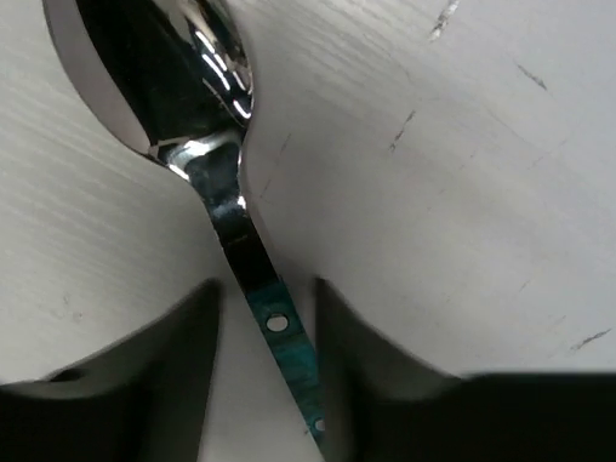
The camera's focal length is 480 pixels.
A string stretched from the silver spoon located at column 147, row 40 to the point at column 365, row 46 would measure 5.5 cm.
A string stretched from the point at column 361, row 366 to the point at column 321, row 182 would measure 6.8 cm.
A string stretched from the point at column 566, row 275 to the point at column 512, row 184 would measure 4.1 cm.
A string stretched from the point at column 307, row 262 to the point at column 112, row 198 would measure 6.0 cm.
